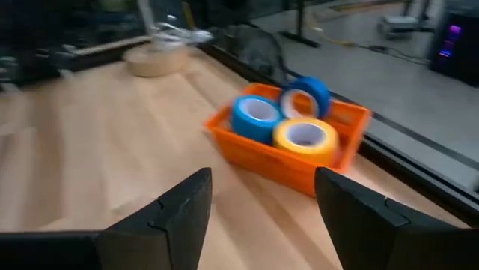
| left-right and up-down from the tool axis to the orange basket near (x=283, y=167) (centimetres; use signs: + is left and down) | -2.7, 6.0 |
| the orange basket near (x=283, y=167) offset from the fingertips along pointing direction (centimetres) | 12.1 |
